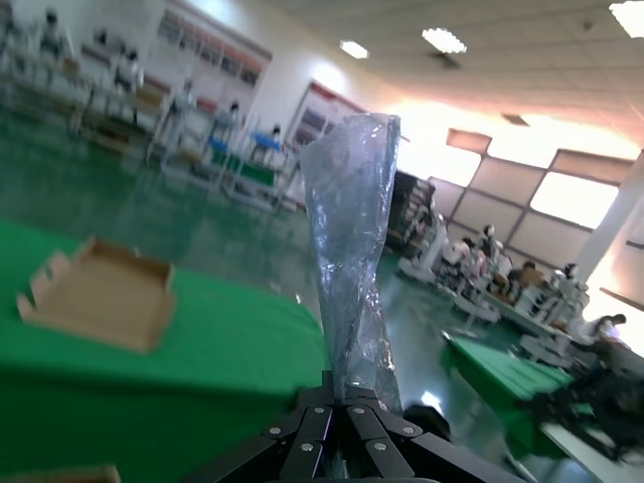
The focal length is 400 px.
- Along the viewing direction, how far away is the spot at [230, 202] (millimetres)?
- 6298 millimetres
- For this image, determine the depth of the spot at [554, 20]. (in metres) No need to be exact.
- 3.74 metres
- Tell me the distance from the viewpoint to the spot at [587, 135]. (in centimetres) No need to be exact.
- 586 centimetres
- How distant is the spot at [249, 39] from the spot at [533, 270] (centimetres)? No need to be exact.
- 552 centimetres
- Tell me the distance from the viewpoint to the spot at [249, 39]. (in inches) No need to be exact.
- 255 inches
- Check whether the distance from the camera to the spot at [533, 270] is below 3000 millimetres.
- nope
